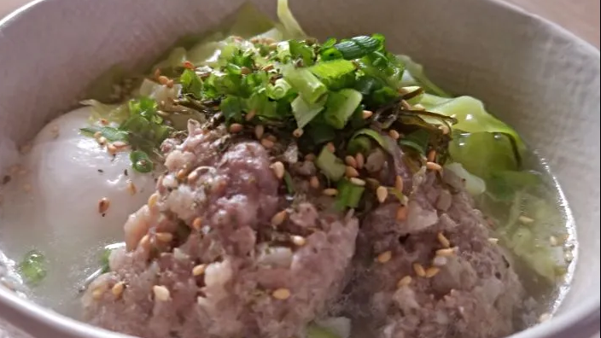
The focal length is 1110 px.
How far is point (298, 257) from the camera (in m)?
0.23
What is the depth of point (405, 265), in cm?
23.8
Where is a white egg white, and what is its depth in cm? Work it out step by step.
Pixel: (67, 206)
Edge pixels: (37, 298), (90, 110)
Size in pixels = √((90 - 37)² + (298 - 110)²) = 195 px
True size ≈ 4.8 cm
Distance from the camera = focal length × true size / size in pixels = 1110 × 4.8 / 195 = 27.3 cm
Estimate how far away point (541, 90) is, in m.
0.29
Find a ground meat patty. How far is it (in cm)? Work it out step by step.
Pixel: (224, 252)
Edge pixels: (86, 305), (350, 216)
Size in pixels = √((350 - 86)² + (305 - 216)²) = 279 px
True size ≈ 5.8 cm
Distance from the camera = focal length × true size / size in pixels = 1110 × 5.8 / 279 = 23.1 cm
